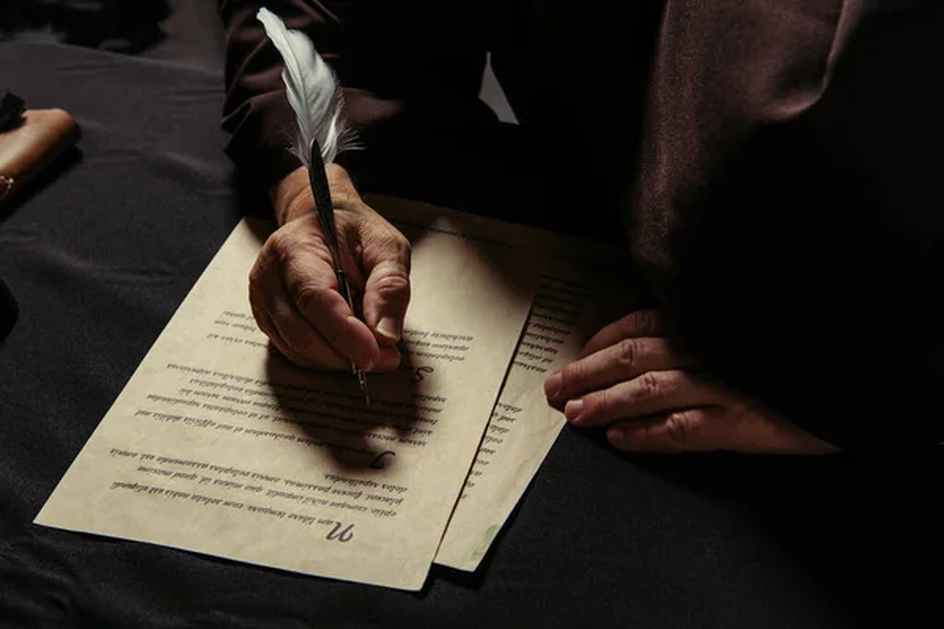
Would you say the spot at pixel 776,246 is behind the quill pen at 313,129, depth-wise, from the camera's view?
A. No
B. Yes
A
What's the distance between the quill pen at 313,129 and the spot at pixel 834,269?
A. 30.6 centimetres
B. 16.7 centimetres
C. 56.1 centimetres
A
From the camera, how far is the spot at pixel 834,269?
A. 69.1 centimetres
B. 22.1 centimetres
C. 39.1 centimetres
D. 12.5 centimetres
A
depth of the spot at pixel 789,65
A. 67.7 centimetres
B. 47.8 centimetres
A
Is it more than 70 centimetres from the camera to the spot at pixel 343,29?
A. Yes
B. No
A
